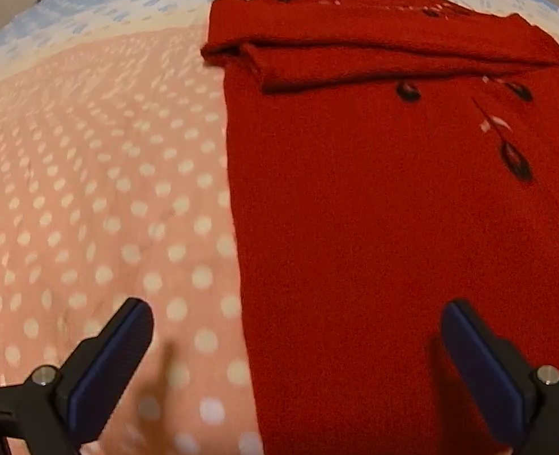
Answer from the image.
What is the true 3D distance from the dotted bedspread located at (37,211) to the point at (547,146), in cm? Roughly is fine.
34 centimetres.

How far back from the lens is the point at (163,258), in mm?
159 millimetres.

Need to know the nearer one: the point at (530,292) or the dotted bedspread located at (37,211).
The point at (530,292).

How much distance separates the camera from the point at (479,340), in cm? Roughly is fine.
8 centimetres.

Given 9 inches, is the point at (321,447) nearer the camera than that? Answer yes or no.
Yes.

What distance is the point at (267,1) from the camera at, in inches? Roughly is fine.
14 inches.

